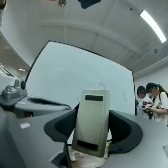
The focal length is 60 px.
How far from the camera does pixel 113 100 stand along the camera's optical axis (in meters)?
0.45

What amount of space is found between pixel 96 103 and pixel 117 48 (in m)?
2.16

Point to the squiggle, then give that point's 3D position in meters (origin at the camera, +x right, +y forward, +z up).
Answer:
(124,96), at (0.417, 0.495, -0.136)

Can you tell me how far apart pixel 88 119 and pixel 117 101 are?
1.592ft

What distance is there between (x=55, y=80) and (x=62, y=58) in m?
0.19

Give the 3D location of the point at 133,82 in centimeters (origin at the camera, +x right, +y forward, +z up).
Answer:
(66.3, 60.3, 2.5)

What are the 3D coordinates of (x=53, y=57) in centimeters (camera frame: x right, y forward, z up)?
(-25.2, 41.2, 21.3)

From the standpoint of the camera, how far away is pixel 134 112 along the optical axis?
47.5cm

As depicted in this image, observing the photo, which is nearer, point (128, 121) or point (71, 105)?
point (128, 121)

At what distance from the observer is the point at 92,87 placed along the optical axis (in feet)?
1.45

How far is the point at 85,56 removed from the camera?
19.34 inches

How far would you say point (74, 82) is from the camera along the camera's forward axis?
1.365ft

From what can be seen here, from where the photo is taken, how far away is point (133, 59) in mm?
1593

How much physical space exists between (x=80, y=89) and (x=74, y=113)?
31.6 cm

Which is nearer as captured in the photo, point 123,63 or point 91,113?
point 91,113

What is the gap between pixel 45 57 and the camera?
1.291ft

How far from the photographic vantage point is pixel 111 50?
166.8cm

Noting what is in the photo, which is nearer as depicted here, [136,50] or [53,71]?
[53,71]
